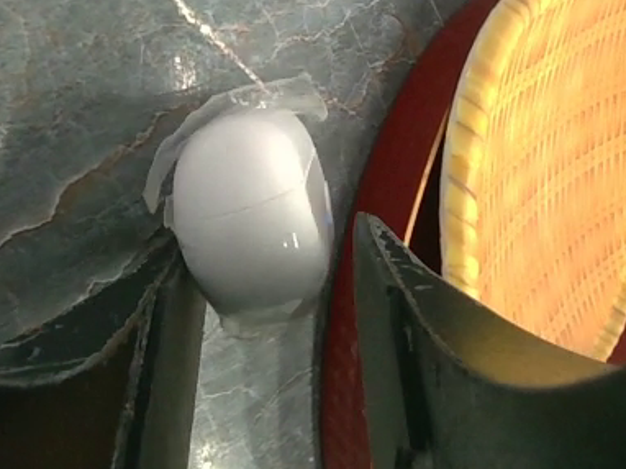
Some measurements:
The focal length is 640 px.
I'd like to know the width of the glossy white earbud. [inches]
Answer:
1.3
The red plate or the glossy white earbud, which one's closer?
Answer:
glossy white earbud
Taking depth into account, what's the distance between the glossy white earbud @ (x=251, y=202) and the red plate @ (x=387, y=164) (inches)?
Answer:
3.3
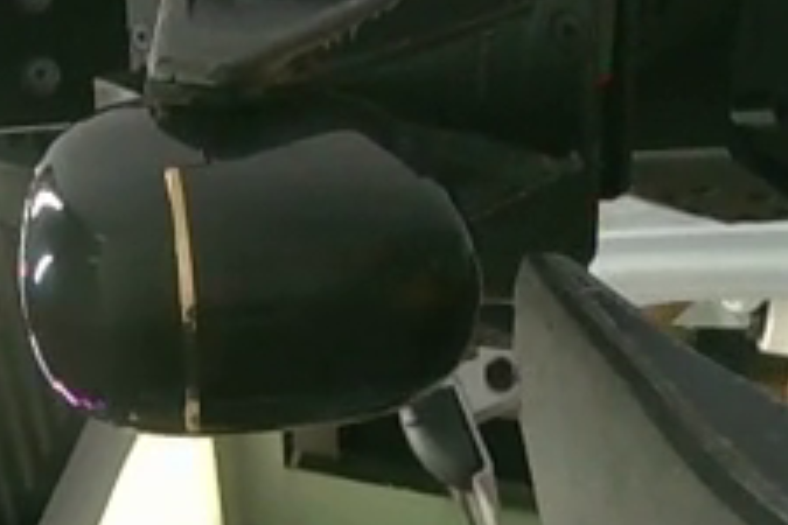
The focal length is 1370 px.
I'd like to know the width of the glossy black egg-shaped case. [inches]
Answer:
1.1
